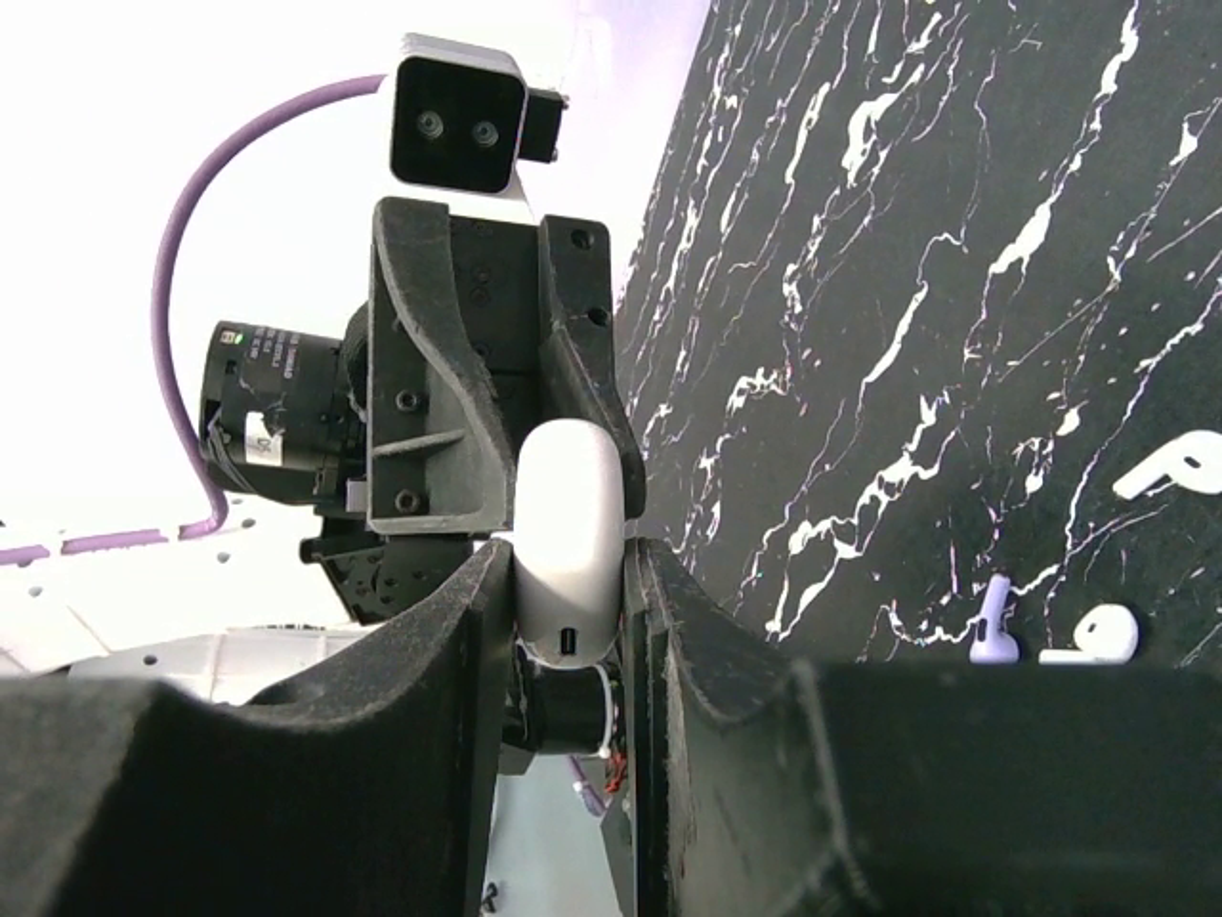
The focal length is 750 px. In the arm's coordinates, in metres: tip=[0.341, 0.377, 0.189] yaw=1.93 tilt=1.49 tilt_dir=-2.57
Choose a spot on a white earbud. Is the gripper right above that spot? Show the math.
White earbud: at (1104, 635)
Spot straight below the gripper: (1136, 619)
Offset right in the image ≈ -0.007 m
Offset up in the image ≈ -0.003 m
Image right, in the arm's axes = (cos(yaw), sin(yaw)) = (cos(1.93), sin(1.93)) = (-0.352, 0.936)
Image up, in the arm's axes = (-sin(yaw), cos(yaw)) = (-0.936, -0.352)
Move = offset right * image right + offset up * image up = -0.007 * (-0.352, 0.936) + (-0.003) * (-0.936, -0.352) = (0.005, -0.005) m
Target = tip + move = (0.341, 0.377) + (0.005, -0.005) = (0.346, 0.372) m
Length of the move = sqrt(0.005^2 + (-0.005)^2) = 0.007 m
Lined up (within 0.02 m)? 0.007 < 0.02, so yes
